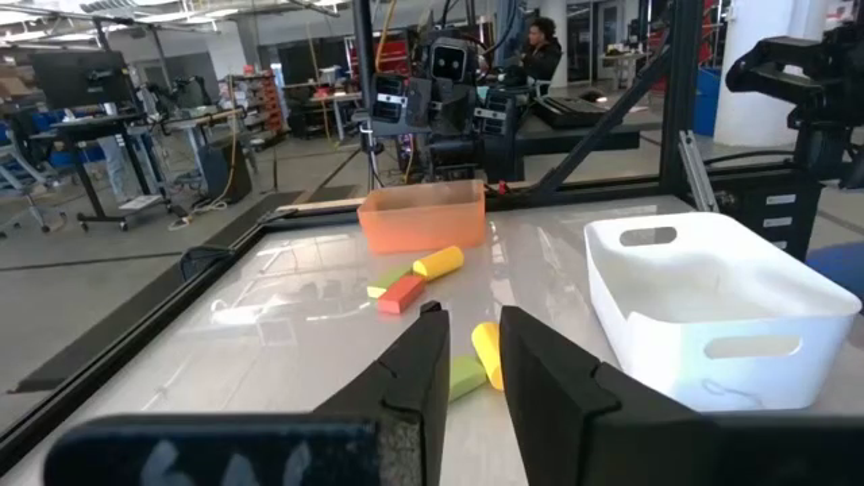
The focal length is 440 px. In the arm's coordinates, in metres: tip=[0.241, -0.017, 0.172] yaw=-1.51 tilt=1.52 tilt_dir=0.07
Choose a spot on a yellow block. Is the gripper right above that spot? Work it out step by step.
Yellow block: at (483, 335)
Spot straight below the gripper: below the image
Offset right in the image: about 0.010 m
Offset up in the image: about 0.200 m
Image right, in the arm's axes = (cos(yaw), sin(yaw)) = (cos(-1.51), sin(-1.51)) = (0.061, -0.998)
Image up, in the arm's axes = (-sin(yaw), cos(yaw)) = (0.998, 0.061)
Move = offset right * image right + offset up * image up = 0.010 * (0.061, -0.998) + 0.200 * (0.998, 0.061) = (0.200, 0.002) m
Goal = tip + move = (0.241, -0.017) + (0.200, 0.002) = (0.441, -0.015) m
Length of the move = sqrt(0.200^2 + 0.002^2) = 0.200 m
Lined up (within 0.02 m)? 0.200 >= 0.02, so no
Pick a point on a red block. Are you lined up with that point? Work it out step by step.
Red block: at (407, 289)
Spot straight below the gripper: below the image
Offset right in the image: about -0.058 m
Offset up in the image: about 0.298 m
Image right, in the arm's axes = (cos(yaw), sin(yaw)) = (cos(-1.51), sin(-1.51)) = (0.061, -0.998)
Image up, in the arm's axes = (-sin(yaw), cos(yaw)) = (0.998, 0.061)
Move = offset right * image right + offset up * image up = -0.058 * (0.061, -0.998) + 0.298 * (0.998, 0.061) = (0.294, 0.076) m
Goal = tip + move = (0.241, -0.017) + (0.294, 0.076) = (0.535, 0.059) m
Length of the move = sqrt(0.294^2 + 0.076^2) = 0.304 m
Lined up (within 0.02 m)? 0.304 >= 0.02, so no
